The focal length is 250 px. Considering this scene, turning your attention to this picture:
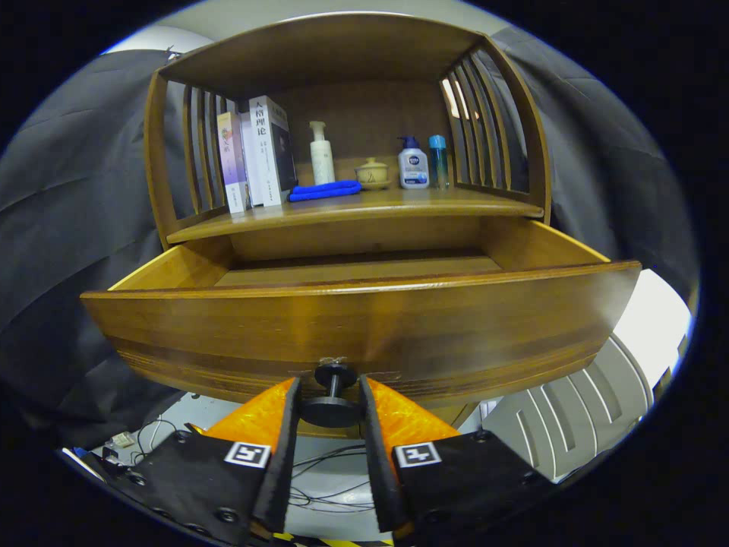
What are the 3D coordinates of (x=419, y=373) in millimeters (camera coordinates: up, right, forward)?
(-79, 40, 158)

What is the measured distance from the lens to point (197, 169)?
1.178 ft

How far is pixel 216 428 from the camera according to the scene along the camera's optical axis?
2.73 inches

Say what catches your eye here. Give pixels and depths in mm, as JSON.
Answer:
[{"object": "white pump bottle", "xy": [322, 153], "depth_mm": 445}, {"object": "pulled-out brown wooden drawer", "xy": [360, 324], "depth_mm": 138}, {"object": "white-and-blue pump bottle", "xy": [412, 165], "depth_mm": 471}, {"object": "folded blue cloth", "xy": [323, 191], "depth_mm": 422}, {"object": "small beige lidded pot", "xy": [373, 174], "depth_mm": 474}, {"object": "wooden countertop", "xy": [367, 210], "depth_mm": 268}]

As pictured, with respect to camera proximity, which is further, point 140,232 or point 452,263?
point 140,232

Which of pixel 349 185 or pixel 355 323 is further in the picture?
pixel 349 185

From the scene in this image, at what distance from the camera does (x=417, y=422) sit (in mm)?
91

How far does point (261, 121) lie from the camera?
0.34 m

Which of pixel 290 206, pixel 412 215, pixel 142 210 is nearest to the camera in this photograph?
pixel 412 215

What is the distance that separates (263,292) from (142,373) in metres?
0.21

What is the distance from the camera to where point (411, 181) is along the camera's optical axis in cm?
48.7

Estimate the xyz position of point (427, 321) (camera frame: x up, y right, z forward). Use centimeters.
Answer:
(-3.2, 3.7, 13.9)

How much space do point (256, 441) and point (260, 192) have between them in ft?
1.50

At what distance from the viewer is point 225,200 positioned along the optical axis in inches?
16.63

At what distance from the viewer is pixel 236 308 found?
13.3cm

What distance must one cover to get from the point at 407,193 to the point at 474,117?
0.822 feet

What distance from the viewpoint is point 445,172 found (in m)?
0.48

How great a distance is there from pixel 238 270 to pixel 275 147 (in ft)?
0.91
